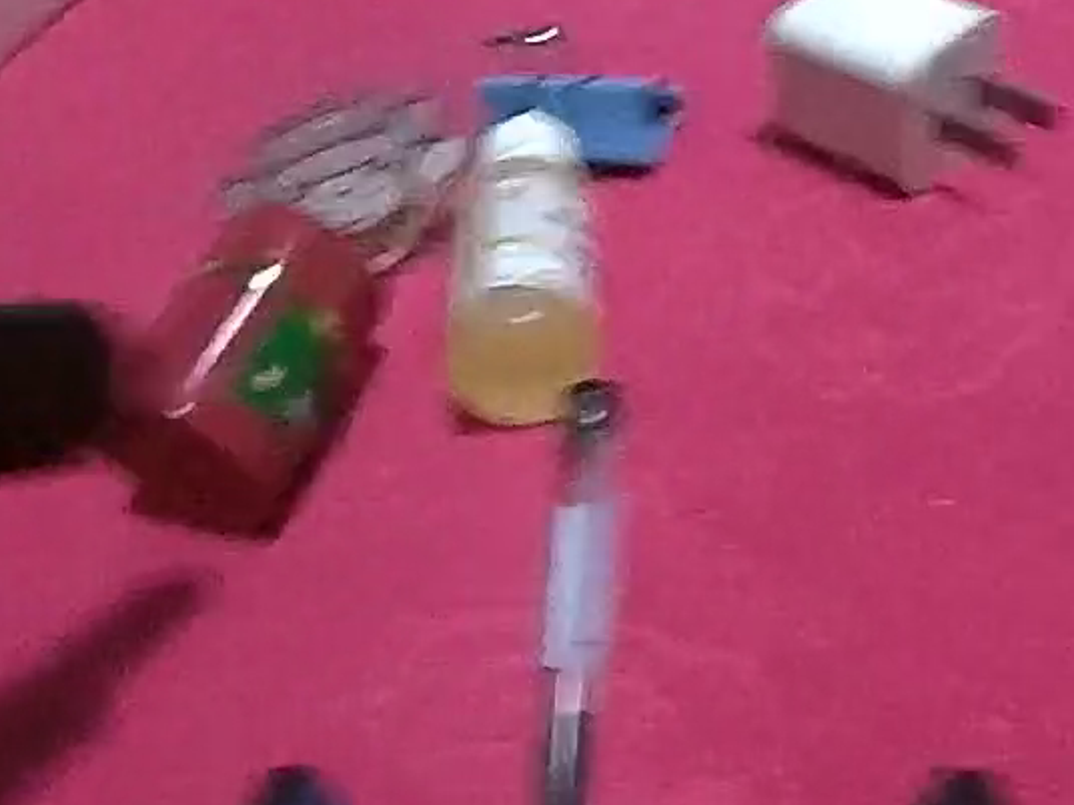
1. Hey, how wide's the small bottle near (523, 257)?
2.0 cm
